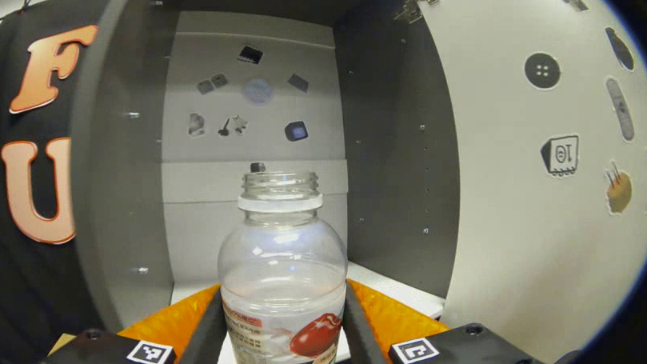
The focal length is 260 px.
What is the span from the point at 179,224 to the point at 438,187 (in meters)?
0.400

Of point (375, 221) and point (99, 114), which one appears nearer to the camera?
point (99, 114)

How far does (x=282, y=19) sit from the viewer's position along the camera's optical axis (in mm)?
465

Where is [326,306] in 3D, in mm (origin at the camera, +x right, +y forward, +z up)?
(3, 100, -62)

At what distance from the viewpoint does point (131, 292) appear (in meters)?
0.141

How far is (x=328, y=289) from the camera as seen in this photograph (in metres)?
0.104

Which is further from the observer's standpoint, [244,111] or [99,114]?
[244,111]

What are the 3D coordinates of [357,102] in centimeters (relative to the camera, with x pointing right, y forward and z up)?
(6.9, 47.2, 17.4)

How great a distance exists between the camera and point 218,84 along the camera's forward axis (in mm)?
413

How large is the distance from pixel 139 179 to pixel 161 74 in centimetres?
21.3

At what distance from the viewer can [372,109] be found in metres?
0.436

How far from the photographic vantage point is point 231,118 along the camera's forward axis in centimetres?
42.3

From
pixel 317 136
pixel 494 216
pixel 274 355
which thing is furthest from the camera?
pixel 317 136

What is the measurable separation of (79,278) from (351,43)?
0.901 metres

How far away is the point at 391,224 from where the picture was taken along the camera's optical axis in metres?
0.408

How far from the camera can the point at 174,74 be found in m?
0.370

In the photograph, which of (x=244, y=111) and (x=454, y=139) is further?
(x=244, y=111)

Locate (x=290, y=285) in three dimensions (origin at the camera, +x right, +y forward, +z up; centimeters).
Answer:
(-1.2, 9.7, -4.9)

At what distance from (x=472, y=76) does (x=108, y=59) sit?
0.349 meters

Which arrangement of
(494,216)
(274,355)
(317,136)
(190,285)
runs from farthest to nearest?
1. (317,136)
2. (190,285)
3. (494,216)
4. (274,355)

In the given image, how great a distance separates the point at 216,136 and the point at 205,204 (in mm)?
135

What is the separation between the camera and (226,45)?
0.416 m

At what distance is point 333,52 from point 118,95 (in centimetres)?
50.4
